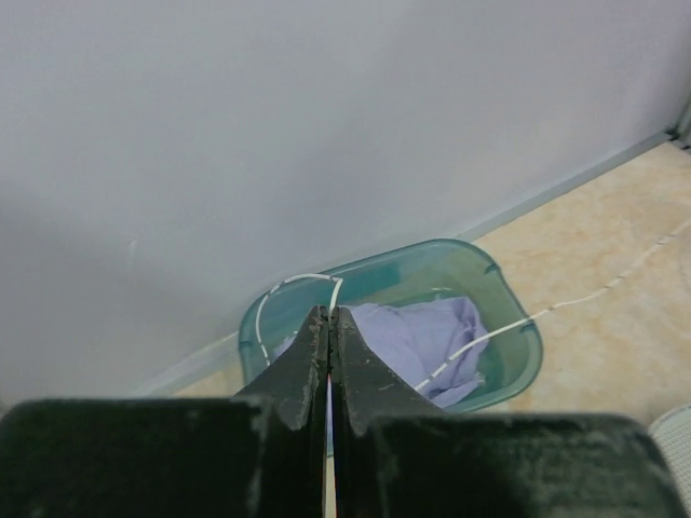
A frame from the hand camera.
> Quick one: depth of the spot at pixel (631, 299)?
The spot at pixel (631, 299) sits 67.6 cm from the camera.
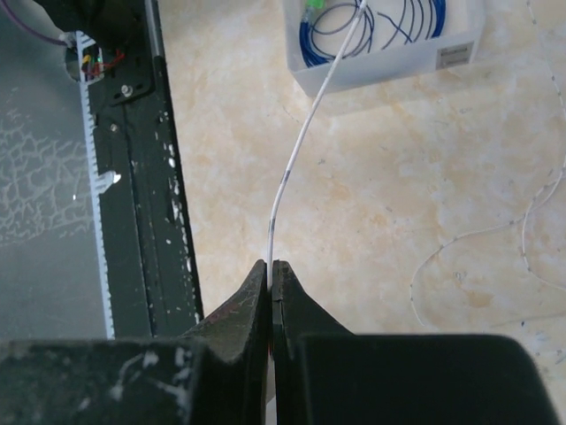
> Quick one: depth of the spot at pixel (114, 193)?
The spot at pixel (114, 193) sits 48.1 cm from the camera.
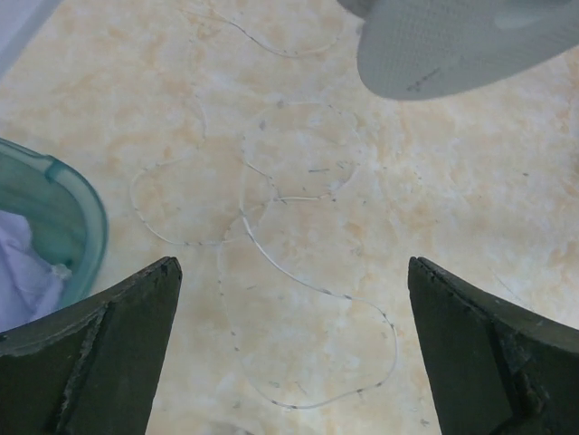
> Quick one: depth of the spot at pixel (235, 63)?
The spot at pixel (235, 63) sits 48.4 cm from the camera.
